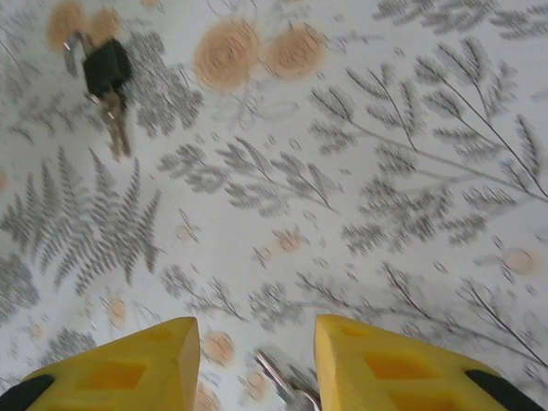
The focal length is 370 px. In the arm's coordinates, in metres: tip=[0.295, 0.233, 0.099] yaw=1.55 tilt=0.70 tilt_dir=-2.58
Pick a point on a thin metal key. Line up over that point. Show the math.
Thin metal key: at (300, 401)
Going straight down, the gripper lands at: (333, 291)
Offset right in the picture ≈ -0.018 m
Offset up in the picture ≈ -0.052 m
Picture right, in the arm's axes = (cos(yaw), sin(yaw)) = (cos(1.55), sin(1.55)) = (0.021, 1.000)
Picture up, in the arm's axes = (-sin(yaw), cos(yaw)) = (-1.000, 0.021)
Move = offset right · picture right + offset up · picture up = -0.018 · (0.021, 1.000) + (-0.052) · (-1.000, 0.021) = (0.052, -0.019) m
New position = tip + move = (0.295, 0.233) + (0.052, -0.019) = (0.347, 0.214) m
Length of the move = √(0.052² + (-0.019)²) = 0.055 m
Lined up already (within 0.02 m)? 0.055 ≥ 0.02, so no
